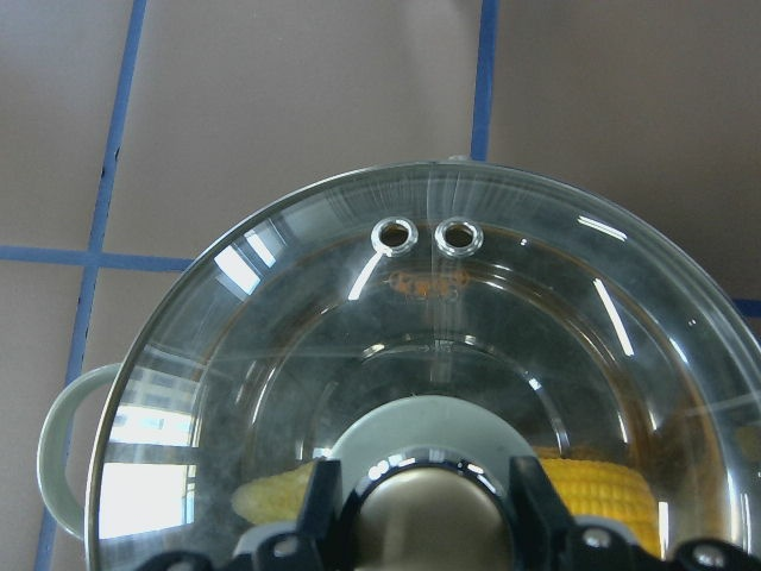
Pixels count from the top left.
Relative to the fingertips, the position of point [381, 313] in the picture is higher.
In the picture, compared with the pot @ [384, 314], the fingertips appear lower.
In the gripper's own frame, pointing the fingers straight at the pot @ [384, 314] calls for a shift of 0.012 m to the left and 0.042 m up.
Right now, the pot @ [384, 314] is 0.075 m from the gripper tips.
